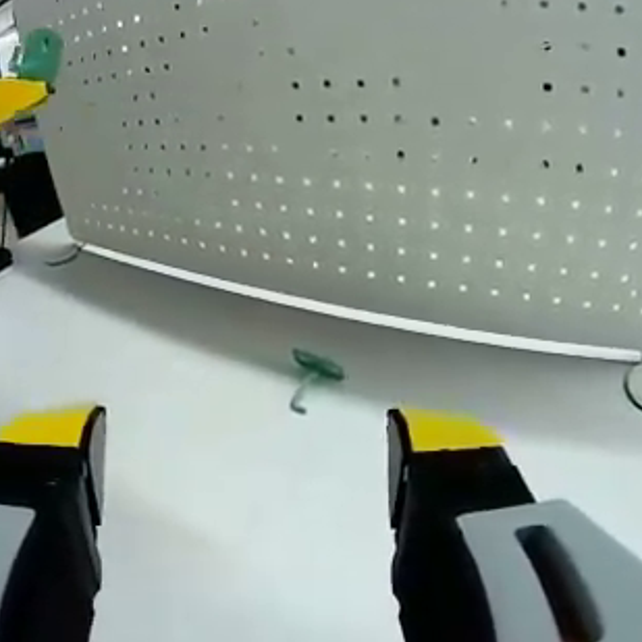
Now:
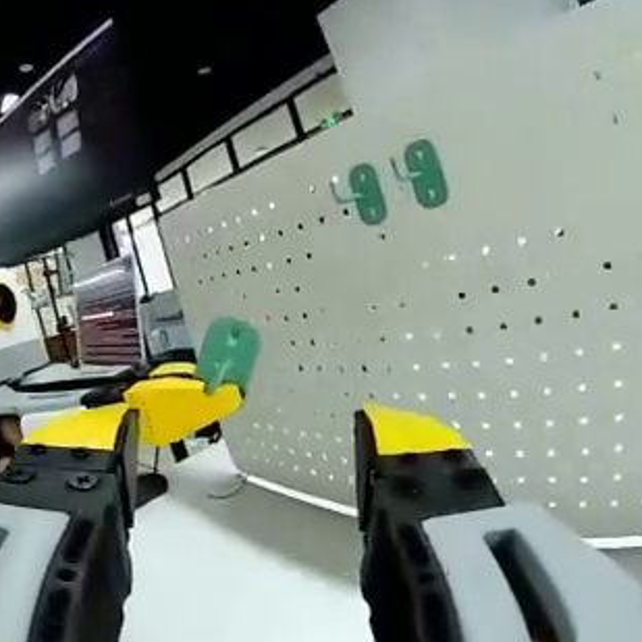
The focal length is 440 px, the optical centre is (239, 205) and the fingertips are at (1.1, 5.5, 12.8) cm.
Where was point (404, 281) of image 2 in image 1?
[215, 42]
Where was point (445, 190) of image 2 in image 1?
out of view
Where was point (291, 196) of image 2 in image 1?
out of view
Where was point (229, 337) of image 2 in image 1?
[43, 44]
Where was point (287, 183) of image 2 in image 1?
out of view
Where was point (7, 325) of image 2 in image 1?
out of view
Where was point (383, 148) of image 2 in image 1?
out of view
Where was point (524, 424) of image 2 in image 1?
[345, 215]
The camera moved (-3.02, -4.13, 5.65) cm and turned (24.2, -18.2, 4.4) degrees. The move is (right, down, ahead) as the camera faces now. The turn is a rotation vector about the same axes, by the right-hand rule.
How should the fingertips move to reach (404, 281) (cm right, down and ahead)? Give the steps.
Same point in image 1: (215, 42)
Lens distortion: too large to triangulate
Depth ≈ 29.9 cm
Right of the camera ≈ 11.9 cm
Down from the camera ≈ 5.5 cm
From the fingertips = (right, down, depth) - fingertips = (11.9, 5.5, 29.9) - (1.1, 5.5, 12.8) = (10.8, 0.0, 17.1) cm
Is that point where the fingertips would close? no
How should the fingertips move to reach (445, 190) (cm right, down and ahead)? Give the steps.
Same point in image 1: out of view, so can't triangulate
Depth ≈ 26.5 cm
Right of the camera ≈ 13.4 cm
Down from the camera ≈ -1.0 cm
From the fingertips = (right, down, depth) - fingertips = (13.4, -1.0, 26.5) - (1.1, 5.5, 12.8) = (12.3, -6.5, 13.7) cm
Is that point where the fingertips would close? no
